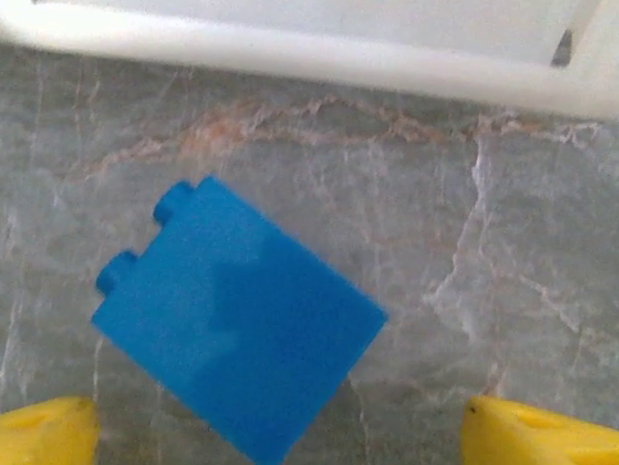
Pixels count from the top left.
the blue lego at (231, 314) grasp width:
3.8 centimetres
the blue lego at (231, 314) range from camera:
8.1 centimetres
